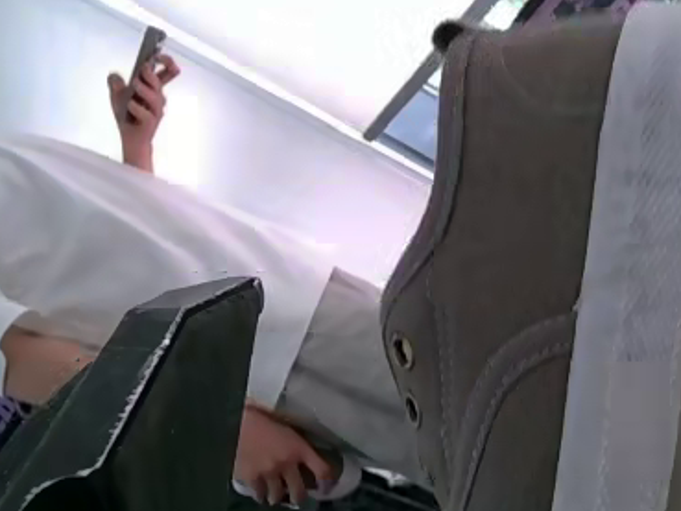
Tell me how far into the scene pixel <89, 439> sits, measured from the camera. [centimetres]
Maybe 6.3 cm.
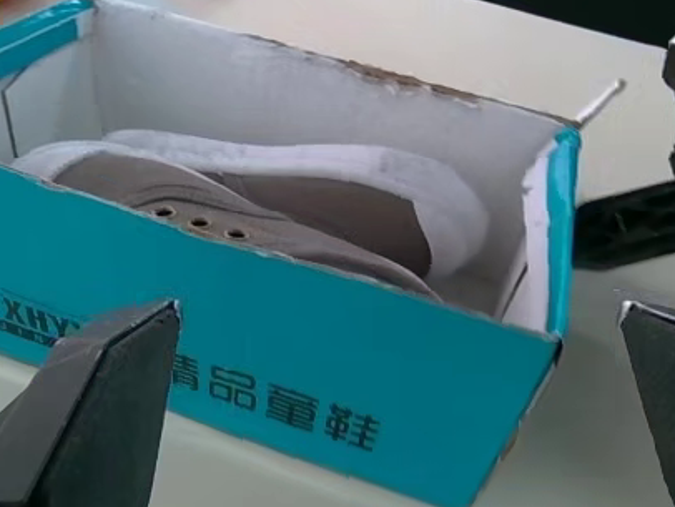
Tell me how far into the scene pixel <491, 162> sits, measured from the camera. [centimetres]
Maybe 28.1 cm.
